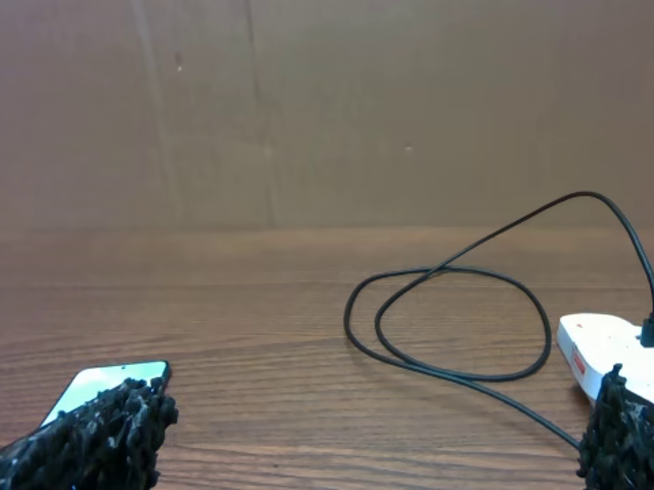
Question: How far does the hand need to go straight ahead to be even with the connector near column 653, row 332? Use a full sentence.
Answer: Along the tool axis, the connector near column 653, row 332 sits beyond the tool tip by 17.2cm.

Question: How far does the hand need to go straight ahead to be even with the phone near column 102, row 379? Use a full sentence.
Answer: Along the tool axis, the phone near column 102, row 379 sits beyond the tool tip by 20.5cm.

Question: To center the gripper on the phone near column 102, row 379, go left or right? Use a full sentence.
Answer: For alignment with the phone near column 102, row 379, the direction of travel is left.

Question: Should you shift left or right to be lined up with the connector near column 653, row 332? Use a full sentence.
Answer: In this image, the connector near column 653, row 332 sits on the gripper's right.

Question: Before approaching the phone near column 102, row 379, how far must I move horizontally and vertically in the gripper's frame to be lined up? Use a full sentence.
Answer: It's 22.6cm to the left and 17.8cm down in the gripper's frame.

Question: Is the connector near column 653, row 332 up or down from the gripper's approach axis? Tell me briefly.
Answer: It's down.

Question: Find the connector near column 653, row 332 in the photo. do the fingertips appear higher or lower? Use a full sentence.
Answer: The fingertips are lower in the photo.

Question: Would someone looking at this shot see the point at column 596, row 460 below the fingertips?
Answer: Yes.

